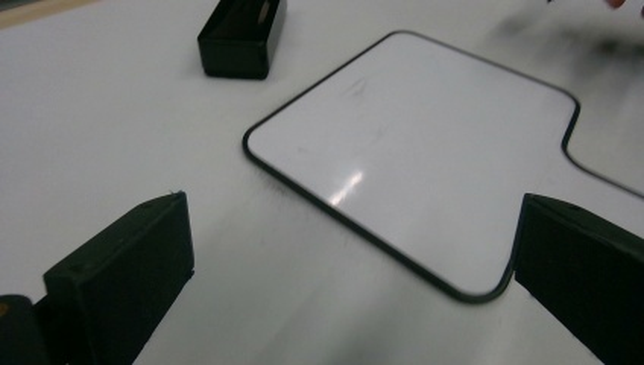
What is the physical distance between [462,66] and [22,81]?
337 mm

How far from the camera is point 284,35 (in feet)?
0.974

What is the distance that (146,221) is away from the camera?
7.2cm

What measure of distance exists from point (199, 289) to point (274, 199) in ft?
0.191

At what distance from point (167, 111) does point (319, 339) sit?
17.7 centimetres

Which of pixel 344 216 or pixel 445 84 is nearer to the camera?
pixel 344 216

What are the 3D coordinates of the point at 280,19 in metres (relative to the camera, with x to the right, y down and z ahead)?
(-0.036, -0.142, 0.285)

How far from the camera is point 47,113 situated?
0.218 meters

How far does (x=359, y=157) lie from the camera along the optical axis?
199 mm

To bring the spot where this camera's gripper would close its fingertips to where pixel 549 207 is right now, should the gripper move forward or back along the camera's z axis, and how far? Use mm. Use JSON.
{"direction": "back", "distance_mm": 36}

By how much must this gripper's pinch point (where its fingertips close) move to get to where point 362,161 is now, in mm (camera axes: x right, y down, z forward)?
(14, -20, 83)

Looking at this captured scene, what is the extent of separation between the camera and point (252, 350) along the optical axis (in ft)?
0.438

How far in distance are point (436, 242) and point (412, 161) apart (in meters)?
0.055

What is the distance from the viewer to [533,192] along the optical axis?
18.8 cm

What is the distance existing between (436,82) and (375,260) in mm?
161

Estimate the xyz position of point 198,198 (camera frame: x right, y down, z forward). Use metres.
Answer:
(-0.067, 0.009, 0.179)

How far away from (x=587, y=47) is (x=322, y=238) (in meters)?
0.327

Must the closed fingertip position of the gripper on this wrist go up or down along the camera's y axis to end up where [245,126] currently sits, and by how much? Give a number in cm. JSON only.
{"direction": "up", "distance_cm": 4.4}

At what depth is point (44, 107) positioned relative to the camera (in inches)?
8.73

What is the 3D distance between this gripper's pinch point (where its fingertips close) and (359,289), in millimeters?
56

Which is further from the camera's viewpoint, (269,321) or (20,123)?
(20,123)

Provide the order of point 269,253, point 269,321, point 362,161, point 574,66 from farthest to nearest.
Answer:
1. point 574,66
2. point 362,161
3. point 269,253
4. point 269,321

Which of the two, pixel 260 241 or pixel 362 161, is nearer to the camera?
pixel 260 241

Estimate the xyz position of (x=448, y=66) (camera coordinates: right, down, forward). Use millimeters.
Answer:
(104, -96, 271)

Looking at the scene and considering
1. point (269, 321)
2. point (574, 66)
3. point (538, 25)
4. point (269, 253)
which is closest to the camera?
point (269, 321)

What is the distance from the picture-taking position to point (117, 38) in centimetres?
28.1

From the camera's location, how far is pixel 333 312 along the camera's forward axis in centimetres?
14.4
